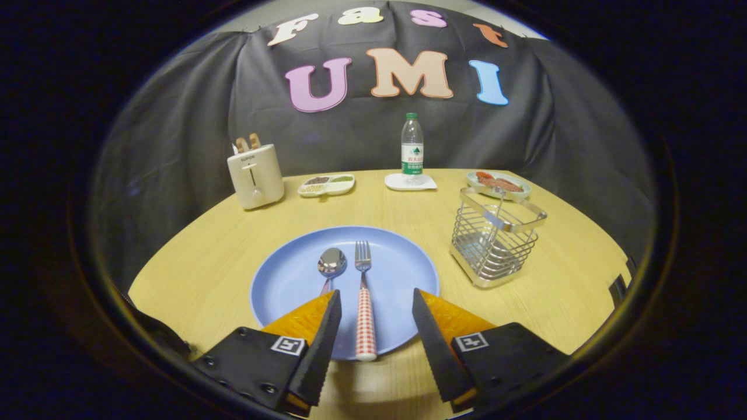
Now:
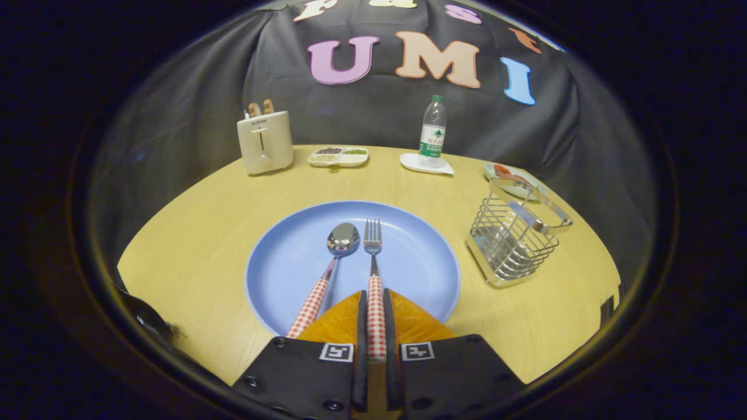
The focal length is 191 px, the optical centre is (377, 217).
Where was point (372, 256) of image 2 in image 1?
[362, 273]
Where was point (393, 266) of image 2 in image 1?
[380, 282]
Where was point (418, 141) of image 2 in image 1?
[400, 161]
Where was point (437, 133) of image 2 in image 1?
[416, 150]
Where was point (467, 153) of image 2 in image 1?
[450, 165]
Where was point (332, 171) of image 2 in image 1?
[321, 200]
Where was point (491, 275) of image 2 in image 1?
[475, 278]
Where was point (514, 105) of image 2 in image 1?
[488, 109]
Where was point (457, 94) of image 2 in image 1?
[432, 107]
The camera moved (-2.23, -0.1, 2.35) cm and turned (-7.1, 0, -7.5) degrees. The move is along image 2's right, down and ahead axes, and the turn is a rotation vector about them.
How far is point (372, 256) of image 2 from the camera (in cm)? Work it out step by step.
In image 1: (362, 273)
Lens distortion: too large to triangulate
Estimated depth ~ 20.9 cm
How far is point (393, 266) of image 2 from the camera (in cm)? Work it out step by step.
In image 1: (380, 282)
Lens distortion: too large to triangulate
Estimated depth ~ 20.0 cm
